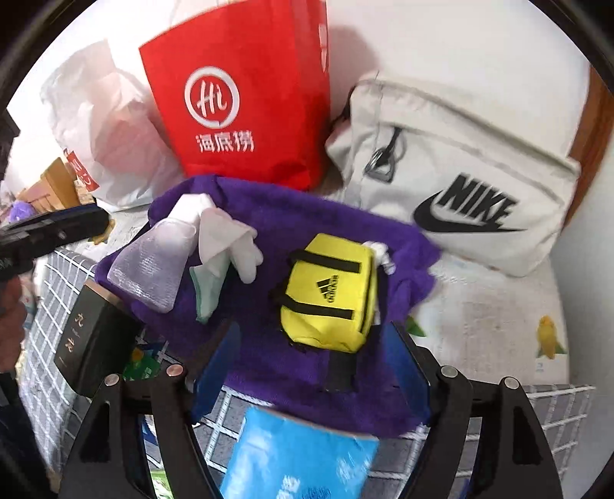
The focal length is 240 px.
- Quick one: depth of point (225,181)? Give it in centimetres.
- 30.4 cm
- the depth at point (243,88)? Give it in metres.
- 0.199 m
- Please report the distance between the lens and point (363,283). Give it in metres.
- 0.206 m
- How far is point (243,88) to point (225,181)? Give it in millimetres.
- 138 mm
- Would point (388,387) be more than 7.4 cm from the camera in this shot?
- yes
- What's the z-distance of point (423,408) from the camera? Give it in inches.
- 2.5 in
